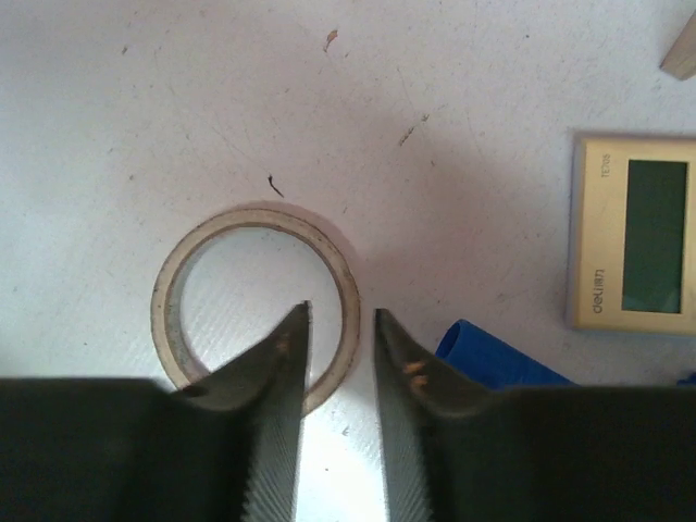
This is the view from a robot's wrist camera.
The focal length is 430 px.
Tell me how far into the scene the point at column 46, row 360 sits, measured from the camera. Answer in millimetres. 200
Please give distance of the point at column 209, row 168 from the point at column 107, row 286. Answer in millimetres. 73
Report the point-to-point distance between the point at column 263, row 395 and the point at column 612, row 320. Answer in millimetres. 152
